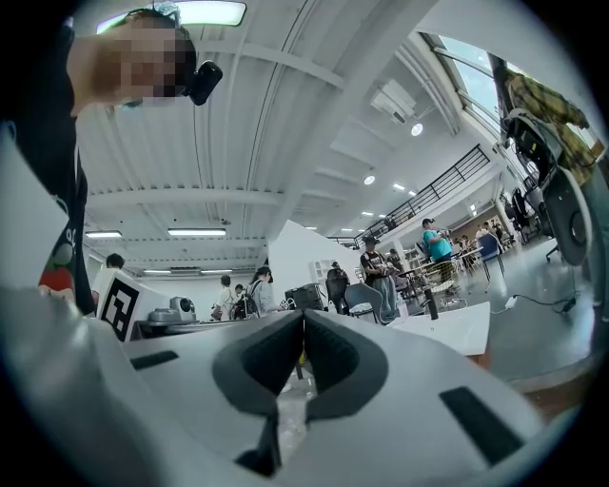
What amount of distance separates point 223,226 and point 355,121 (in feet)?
16.985

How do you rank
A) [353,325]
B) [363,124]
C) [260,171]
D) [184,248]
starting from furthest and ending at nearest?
[363,124] → [184,248] → [260,171] → [353,325]

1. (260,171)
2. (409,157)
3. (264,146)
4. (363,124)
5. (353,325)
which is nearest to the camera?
(353,325)

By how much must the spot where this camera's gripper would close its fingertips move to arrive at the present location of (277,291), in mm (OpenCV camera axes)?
(-603, 1105, 3055)

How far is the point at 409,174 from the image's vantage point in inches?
199.57

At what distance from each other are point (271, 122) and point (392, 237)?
20.545 feet

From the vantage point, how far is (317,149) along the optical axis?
150.2 cm

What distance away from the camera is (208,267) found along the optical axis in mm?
4213

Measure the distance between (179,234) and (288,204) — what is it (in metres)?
2.151

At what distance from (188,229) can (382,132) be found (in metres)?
6.688

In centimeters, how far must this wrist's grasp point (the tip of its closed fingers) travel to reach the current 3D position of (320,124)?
179.9

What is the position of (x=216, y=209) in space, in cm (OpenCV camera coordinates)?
(-161.4, -58.1, 238.0)

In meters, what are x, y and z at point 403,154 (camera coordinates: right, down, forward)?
(4.343, -3.770, 4.931)

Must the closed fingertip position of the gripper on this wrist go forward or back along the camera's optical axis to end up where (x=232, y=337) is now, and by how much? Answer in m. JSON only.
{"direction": "back", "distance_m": 0.040}

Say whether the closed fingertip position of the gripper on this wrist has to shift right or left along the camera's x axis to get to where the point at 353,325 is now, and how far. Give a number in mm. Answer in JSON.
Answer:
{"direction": "right", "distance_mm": 37}

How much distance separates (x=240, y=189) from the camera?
2.111 meters

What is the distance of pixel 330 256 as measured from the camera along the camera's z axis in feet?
16.392

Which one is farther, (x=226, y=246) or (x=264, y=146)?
(x=226, y=246)

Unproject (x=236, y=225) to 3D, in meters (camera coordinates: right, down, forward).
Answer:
(-1.510, -0.342, 3.028)

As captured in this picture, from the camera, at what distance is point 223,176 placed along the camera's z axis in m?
1.786

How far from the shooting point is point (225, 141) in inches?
51.21

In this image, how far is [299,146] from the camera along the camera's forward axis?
65.07 inches

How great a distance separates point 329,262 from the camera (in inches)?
190.01

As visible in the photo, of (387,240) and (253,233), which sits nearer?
(253,233)

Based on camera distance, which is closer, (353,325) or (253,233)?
(353,325)

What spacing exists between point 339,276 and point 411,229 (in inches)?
187.92

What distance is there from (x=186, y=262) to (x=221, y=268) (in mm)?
1164
